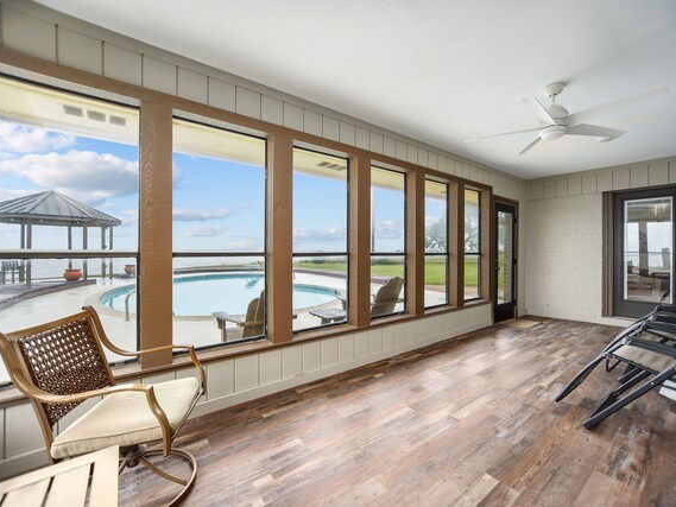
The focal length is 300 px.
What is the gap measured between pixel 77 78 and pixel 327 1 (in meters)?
1.63

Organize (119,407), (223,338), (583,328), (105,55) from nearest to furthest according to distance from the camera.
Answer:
(119,407)
(105,55)
(223,338)
(583,328)

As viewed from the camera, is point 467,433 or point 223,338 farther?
point 223,338

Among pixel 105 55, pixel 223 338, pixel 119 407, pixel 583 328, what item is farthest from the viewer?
pixel 583 328

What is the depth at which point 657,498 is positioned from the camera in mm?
1523

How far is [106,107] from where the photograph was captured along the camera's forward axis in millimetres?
2209

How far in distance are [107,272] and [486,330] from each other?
5.02m

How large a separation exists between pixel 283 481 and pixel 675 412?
3047 millimetres

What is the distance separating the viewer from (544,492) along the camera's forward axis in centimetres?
158

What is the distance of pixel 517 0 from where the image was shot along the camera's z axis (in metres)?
1.70

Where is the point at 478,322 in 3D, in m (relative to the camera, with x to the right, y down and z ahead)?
(2.33, 1.14, 4.98)

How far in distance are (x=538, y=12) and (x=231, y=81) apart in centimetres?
222

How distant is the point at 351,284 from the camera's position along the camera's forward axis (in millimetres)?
3433

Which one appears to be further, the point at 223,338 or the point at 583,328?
the point at 583,328

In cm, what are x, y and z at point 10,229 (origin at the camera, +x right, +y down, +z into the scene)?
(-198, -14, 187)

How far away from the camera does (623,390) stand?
2184mm

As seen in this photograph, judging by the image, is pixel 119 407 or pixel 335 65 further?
pixel 335 65

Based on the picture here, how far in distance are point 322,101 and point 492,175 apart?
3737 millimetres

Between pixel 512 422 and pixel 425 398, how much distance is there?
2.16 ft

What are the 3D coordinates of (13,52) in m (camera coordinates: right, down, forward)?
(-1.85, -1.15, 1.77)

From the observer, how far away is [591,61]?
224 cm

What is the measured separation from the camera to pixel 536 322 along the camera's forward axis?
5.43m

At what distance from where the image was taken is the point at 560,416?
2.31 metres
